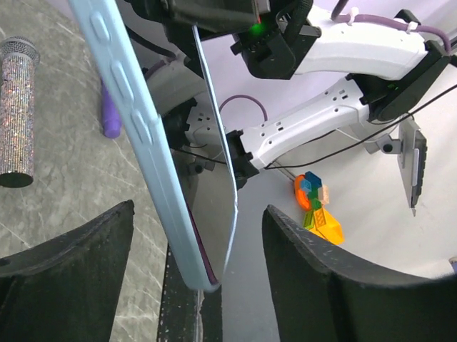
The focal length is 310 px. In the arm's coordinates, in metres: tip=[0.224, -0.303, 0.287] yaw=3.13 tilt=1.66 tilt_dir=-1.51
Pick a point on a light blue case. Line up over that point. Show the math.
Light blue case: pixel (98, 17)
Where the gripper would land: (14, 341)
Gap right in the picture: about -0.078 m (as if seen from straight overhead; perspective puts the point's pixel right of the landing spot)
Gap up in the picture: about -0.011 m (as if seen from straight overhead; perspective puts the point's pixel above the landing spot)
Picture right, in the arm's axes = (cos(yaw), sin(yaw)) = (cos(3.13), sin(3.13)) = (-1.000, 0.012)
Picture up, in the arm's axes = (-sin(yaw), cos(yaw)) = (-0.012, -1.000)
Move = gap right * picture right + gap up * picture up = -0.078 * (-1.000, 0.012) + (-0.011) * (-0.012, -1.000) = (0.078, 0.010) m
Target = tip + move = (0.224, -0.303) + (0.078, 0.010) = (0.302, -0.293) m
Length of the move = sqrt(0.078^2 + 0.010^2) = 0.079 m
Already lined up (within 0.02 m)? 0.079 >= 0.02, so no
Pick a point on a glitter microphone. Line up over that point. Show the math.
Glitter microphone: pixel (20, 57)
Where the gripper would land: (14, 341)
Gap right in the picture: about -0.150 m
Gap up in the picture: about 0.313 m
Picture right, in the arm's axes = (cos(yaw), sin(yaw)) = (cos(3.13), sin(3.13)) = (-1.000, 0.012)
Picture up, in the arm's axes = (-sin(yaw), cos(yaw)) = (-0.012, -1.000)
Move = gap right * picture right + gap up * picture up = -0.150 * (-1.000, 0.012) + 0.313 * (-0.012, -1.000) = (0.146, -0.315) m
Target = tip + move = (0.224, -0.303) + (0.146, -0.315) = (0.370, -0.618) m
Length of the move = sqrt(0.146^2 + (-0.315)^2) = 0.347 m
Already lined up (within 0.02 m)? 0.347 >= 0.02, so no
